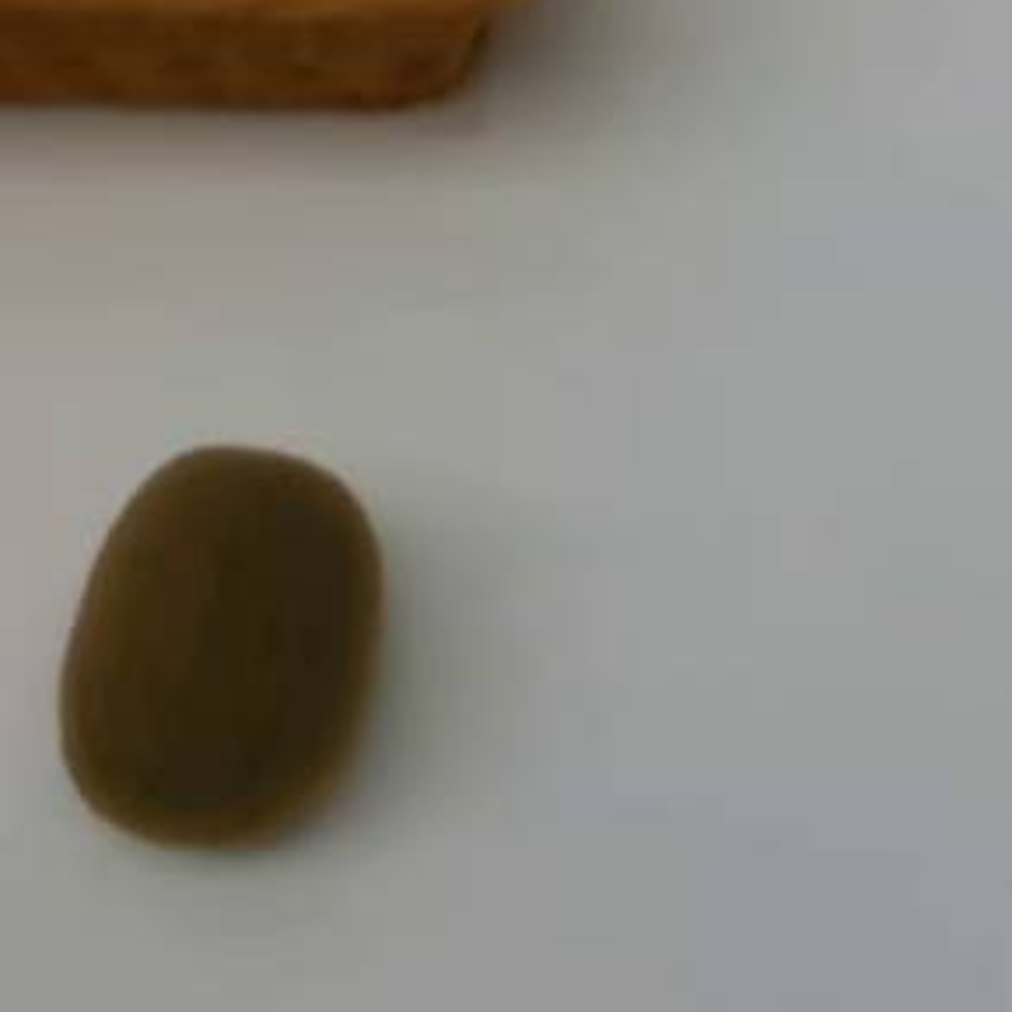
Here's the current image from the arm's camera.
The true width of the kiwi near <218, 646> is 57 millimetres.
